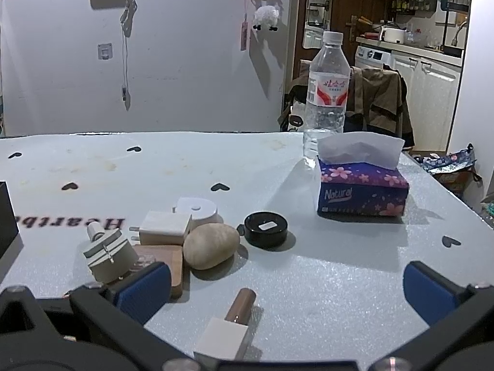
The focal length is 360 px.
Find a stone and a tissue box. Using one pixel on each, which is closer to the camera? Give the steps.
Stone: at (210, 244), depth ≈ 34.2 cm
Tissue box: at (350, 187), depth ≈ 44.7 cm
Depths: 34.2 < 44.7
Answer: stone
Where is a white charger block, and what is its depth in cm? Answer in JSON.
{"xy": [160, 229], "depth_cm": 35.5}
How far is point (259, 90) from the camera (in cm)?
128.7
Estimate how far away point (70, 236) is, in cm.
36.3
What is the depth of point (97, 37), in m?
1.083
